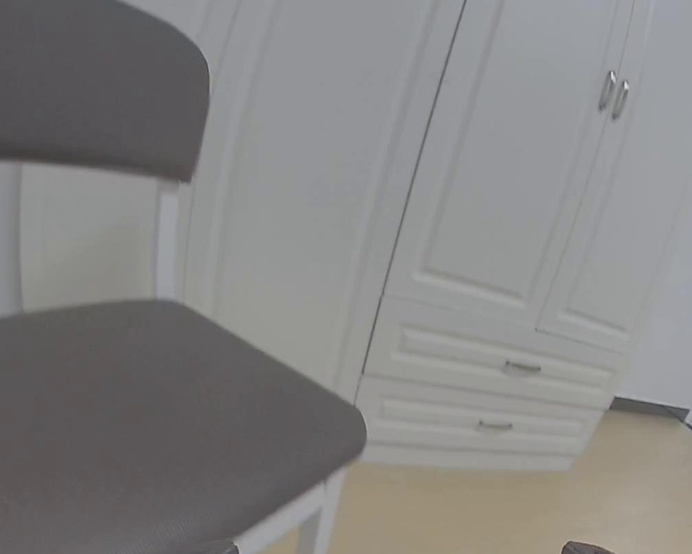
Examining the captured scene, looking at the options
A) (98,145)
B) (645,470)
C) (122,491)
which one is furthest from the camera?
(645,470)

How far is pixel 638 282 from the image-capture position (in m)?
0.791

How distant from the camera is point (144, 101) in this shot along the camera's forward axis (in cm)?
40.7

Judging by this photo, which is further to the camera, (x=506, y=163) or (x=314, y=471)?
(x=506, y=163)

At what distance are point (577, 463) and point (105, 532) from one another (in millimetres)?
1388

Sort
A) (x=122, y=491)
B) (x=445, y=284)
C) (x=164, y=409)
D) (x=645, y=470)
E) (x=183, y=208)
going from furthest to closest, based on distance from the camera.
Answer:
(x=645, y=470)
(x=445, y=284)
(x=183, y=208)
(x=164, y=409)
(x=122, y=491)

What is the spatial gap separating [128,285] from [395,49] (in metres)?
0.686

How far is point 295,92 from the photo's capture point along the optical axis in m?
0.649

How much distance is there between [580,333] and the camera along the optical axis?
802 mm

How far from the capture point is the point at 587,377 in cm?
83.2

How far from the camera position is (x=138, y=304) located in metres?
0.418

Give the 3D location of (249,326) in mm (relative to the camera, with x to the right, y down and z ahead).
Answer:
(-202, 97, 732)

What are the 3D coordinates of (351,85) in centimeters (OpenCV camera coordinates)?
(0.2, -36.0, 65.5)

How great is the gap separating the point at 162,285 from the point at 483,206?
61.0cm

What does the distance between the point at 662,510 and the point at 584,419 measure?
504mm

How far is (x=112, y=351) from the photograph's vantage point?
29.4 cm

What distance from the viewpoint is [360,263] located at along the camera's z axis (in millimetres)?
725

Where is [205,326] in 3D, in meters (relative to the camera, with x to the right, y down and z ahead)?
(-0.161, 0.051, 0.398)

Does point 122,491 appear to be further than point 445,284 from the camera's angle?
No

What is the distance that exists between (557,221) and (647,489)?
3.548 ft

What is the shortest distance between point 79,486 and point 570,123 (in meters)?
0.954

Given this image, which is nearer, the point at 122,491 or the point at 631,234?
the point at 122,491

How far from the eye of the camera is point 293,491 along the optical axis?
19.4cm
